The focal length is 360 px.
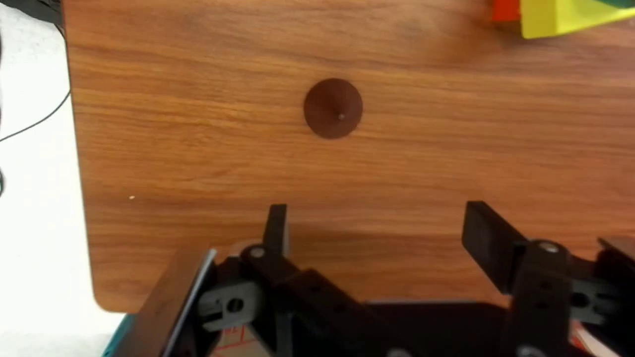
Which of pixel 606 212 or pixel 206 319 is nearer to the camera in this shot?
pixel 206 319

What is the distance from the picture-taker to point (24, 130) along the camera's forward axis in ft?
3.157

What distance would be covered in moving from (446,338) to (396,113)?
0.178m

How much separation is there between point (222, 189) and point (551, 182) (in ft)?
0.765

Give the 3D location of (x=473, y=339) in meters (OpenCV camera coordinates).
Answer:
(0.036, 0.037, 0.084)

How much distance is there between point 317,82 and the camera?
0.765 ft

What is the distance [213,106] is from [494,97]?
0.604 feet

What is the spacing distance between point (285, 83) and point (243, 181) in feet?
0.236

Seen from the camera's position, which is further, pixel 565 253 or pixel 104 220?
pixel 104 220

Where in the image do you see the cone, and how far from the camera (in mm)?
(331, 109), 239 mm

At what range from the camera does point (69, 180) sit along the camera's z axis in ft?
3.308

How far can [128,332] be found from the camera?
8.3 cm

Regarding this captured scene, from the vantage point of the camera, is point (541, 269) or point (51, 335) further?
point (51, 335)

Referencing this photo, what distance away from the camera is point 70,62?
0.224m

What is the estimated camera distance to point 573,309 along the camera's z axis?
0.380ft

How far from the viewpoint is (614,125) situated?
0.817 feet

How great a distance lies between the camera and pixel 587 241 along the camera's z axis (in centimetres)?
27.4

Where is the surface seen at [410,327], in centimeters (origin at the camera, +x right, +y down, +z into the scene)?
(2.2, 3.5, 8.7)
